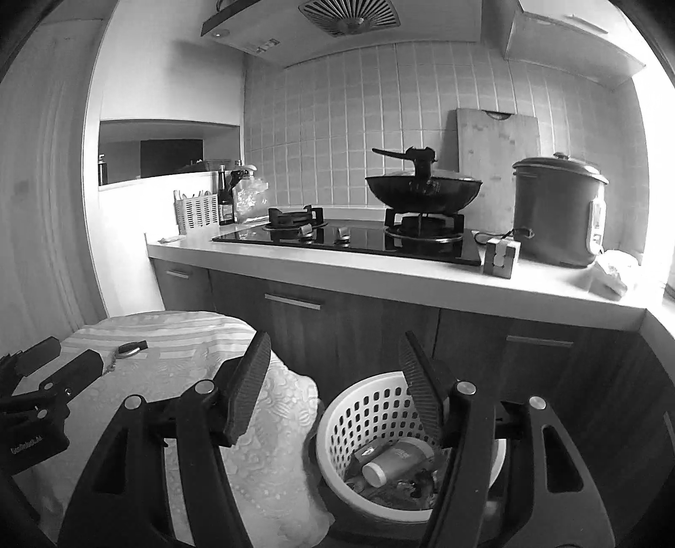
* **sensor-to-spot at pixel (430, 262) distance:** 18.1 inches.
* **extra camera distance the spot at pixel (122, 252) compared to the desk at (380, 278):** 10.7 inches.
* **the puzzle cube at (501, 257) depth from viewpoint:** 14.5 inches.
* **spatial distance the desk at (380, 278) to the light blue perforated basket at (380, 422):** 10.7 inches.
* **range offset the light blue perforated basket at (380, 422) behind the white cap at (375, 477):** 3.5 inches.
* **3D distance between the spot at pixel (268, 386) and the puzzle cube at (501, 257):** 16.3 inches.
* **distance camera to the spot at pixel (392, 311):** 18.0 inches.
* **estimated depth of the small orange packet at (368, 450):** 16.3 inches.
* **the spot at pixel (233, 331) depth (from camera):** 17.9 inches.
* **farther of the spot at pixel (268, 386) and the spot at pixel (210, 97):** The spot at pixel (210, 97).
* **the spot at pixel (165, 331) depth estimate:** 17.1 inches.
